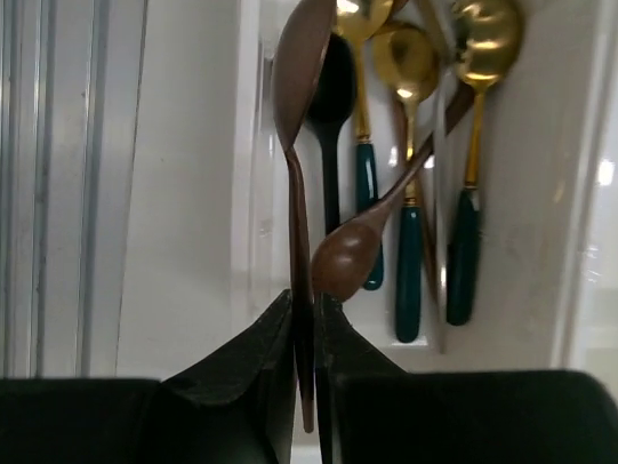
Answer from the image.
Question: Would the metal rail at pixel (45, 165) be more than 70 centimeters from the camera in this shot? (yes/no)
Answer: No

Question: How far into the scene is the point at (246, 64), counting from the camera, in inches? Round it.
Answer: It's 7 inches away.

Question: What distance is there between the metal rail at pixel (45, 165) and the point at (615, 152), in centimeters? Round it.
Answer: About 35 centimeters, straight-line.

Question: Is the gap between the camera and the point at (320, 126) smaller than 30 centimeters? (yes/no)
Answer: Yes

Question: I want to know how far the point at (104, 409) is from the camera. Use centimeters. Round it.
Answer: Depth: 3 centimeters.

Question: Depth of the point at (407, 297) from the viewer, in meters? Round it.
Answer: It's roughly 0.26 meters from the lens.

